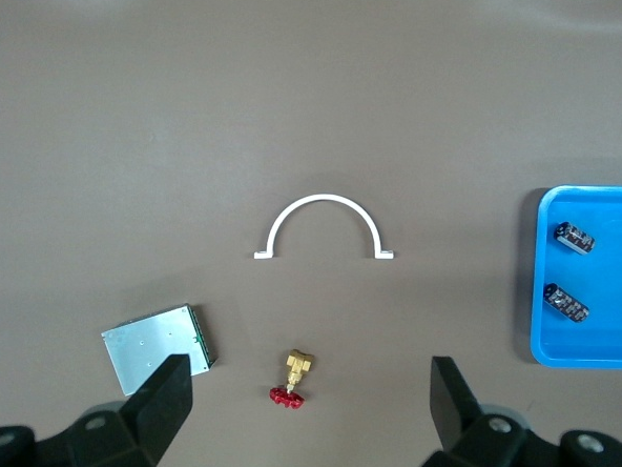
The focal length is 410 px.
The white curved clip is positioned to the gripper's right.
Counting only the direction the gripper points, the white curved clip is ahead of the jaw tips by 41.4 cm.
